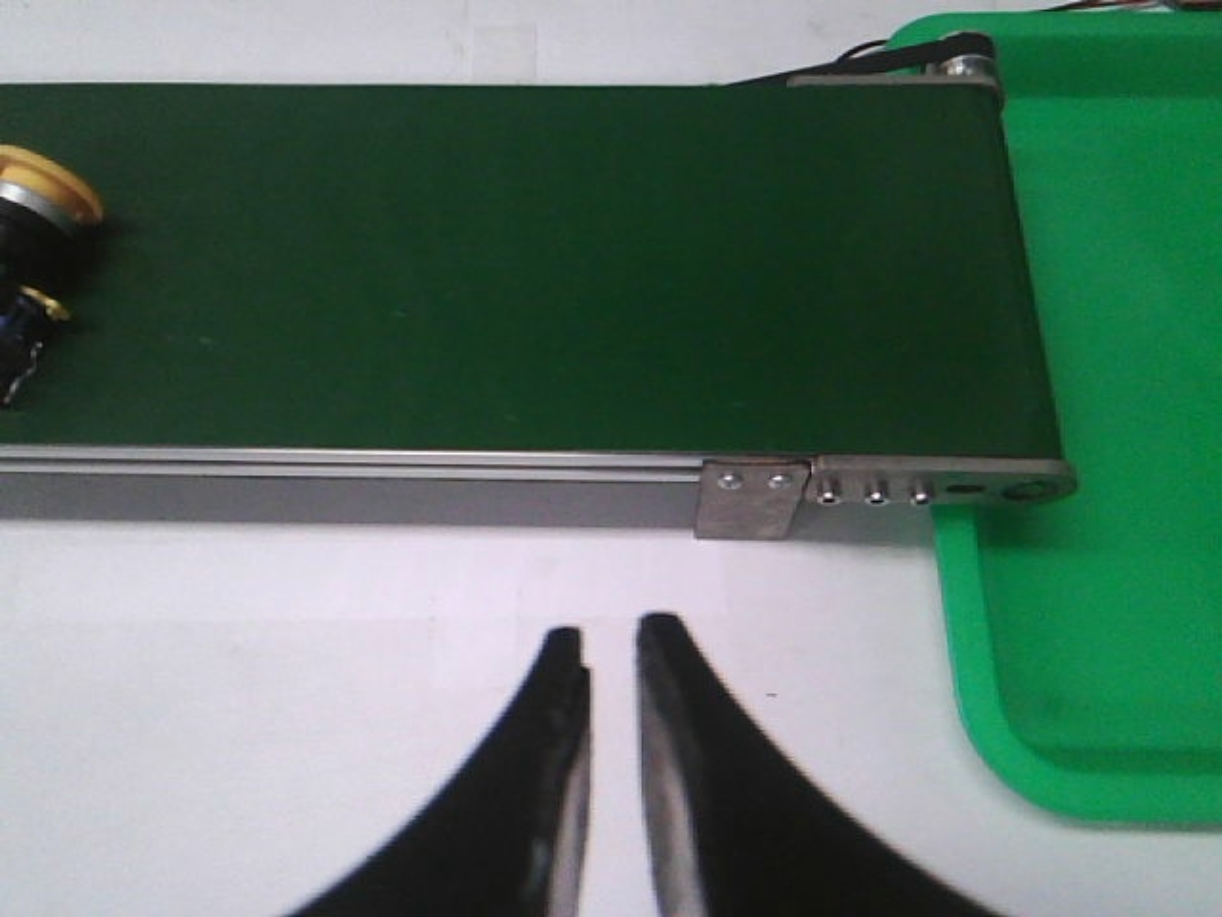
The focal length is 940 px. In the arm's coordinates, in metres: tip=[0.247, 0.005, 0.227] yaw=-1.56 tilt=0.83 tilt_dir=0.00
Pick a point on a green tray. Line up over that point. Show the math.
Green tray: at (1083, 600)
Going straight down, the gripper lands at: (625, 832)
Error right in the image ≈ 0.163 m
Error up in the image ≈ 0.073 m
Image right, in the arm's axes = (cos(yaw), sin(yaw)) = (cos(-1.56), sin(-1.56)) = (0.011, -1.000)
Image up, in the arm's axes = (-sin(yaw), cos(yaw)) = (1.000, 0.011)
Move = error right × image right + error up × image up = 0.163 × (0.011, -1.000) + 0.073 × (1.000, 0.011) = (0.075, -0.162) m
Target = tip + move = (0.247, 0.005) + (0.075, -0.162) = (0.322, -0.157) m
Distance to move = √(0.075² + (-0.162)²) = 0.179 m
Lined up before moving (within 0.02 m)? 0.179 ≥ 0.02, so no
